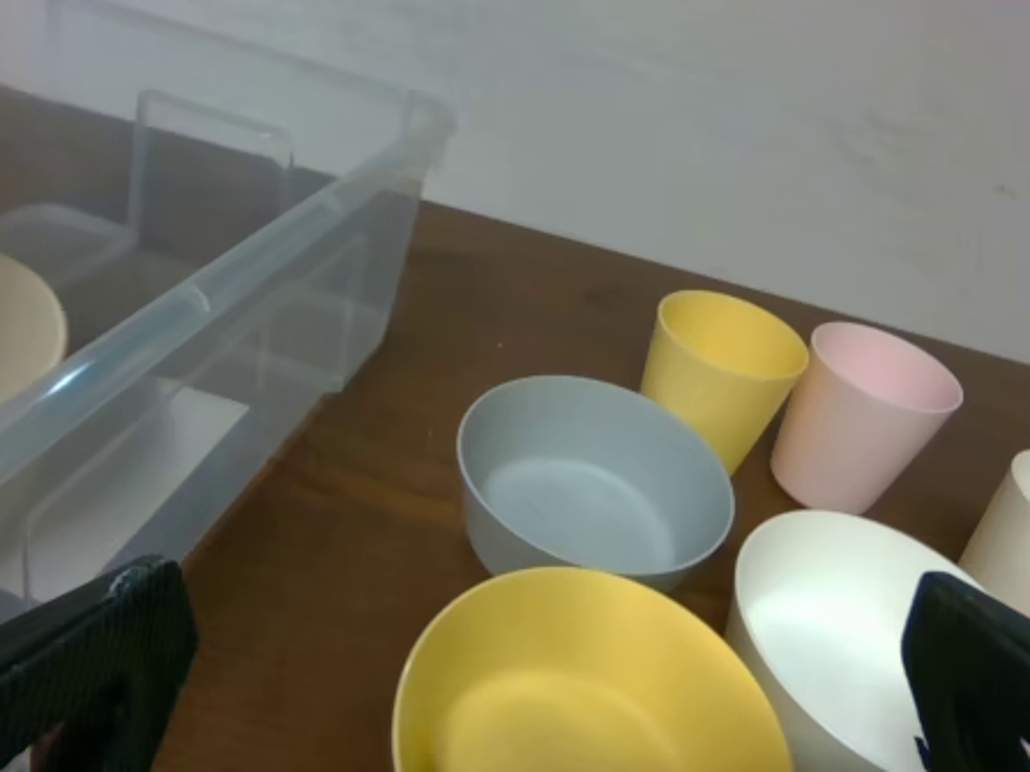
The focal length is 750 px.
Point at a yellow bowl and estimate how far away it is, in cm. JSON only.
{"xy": [567, 676], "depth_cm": 27.0}
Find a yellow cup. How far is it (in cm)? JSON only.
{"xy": [731, 383], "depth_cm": 33.7}
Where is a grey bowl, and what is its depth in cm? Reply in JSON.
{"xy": [597, 480], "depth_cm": 36.8}
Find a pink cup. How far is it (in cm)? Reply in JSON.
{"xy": [874, 399], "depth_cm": 34.1}
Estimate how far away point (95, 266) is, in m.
0.422
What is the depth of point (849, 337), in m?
0.393
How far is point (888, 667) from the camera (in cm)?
31.5
